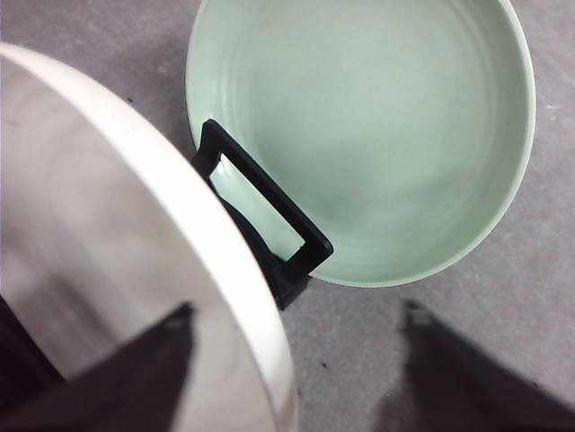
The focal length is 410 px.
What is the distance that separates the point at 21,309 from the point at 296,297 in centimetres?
16.5

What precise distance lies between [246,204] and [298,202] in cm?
3.7

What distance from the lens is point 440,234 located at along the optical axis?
224mm

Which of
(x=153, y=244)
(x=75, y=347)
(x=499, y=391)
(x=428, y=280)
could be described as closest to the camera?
(x=499, y=391)

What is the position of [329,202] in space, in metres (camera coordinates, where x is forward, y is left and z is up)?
(0.265, -0.020, 0.009)

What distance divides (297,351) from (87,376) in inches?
8.45

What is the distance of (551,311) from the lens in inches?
13.46

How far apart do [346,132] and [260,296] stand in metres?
0.163

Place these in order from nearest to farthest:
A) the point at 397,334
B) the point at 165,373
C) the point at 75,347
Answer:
the point at 165,373
the point at 75,347
the point at 397,334

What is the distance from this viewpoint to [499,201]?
196 millimetres

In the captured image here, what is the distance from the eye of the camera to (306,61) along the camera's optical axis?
24.4cm

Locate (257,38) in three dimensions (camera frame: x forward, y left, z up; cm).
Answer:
(24.8, 2.5, 10.7)

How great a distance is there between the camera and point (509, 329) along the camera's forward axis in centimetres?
32.7

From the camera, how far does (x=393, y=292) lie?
31.7 cm

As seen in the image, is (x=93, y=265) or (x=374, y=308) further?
(x=374, y=308)

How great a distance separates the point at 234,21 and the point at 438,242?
0.175 metres

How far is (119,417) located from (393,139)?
19.3cm

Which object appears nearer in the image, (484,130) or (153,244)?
(153,244)

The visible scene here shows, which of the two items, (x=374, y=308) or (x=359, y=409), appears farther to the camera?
(x=374, y=308)

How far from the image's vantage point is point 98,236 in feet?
0.596

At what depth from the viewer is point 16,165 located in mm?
183

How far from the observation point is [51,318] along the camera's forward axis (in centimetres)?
22.1

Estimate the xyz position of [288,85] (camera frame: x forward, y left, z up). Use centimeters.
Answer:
(25.5, 0.6, 8.1)
